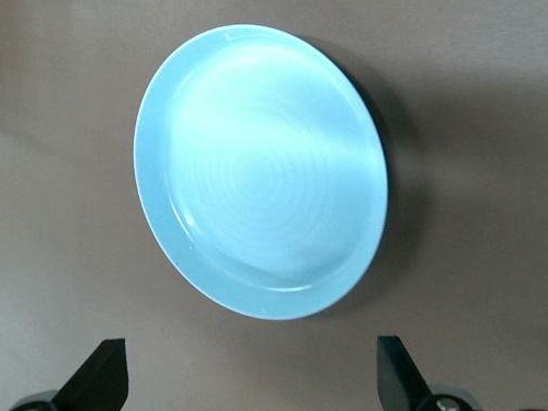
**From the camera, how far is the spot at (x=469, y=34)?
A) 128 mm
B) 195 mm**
B

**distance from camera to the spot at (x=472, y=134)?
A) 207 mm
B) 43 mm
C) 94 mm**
A

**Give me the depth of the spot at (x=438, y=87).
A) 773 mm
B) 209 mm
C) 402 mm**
B

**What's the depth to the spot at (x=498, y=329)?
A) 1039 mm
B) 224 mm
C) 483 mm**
B

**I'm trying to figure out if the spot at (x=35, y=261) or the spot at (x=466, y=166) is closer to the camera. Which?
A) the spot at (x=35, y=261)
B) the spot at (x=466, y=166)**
B

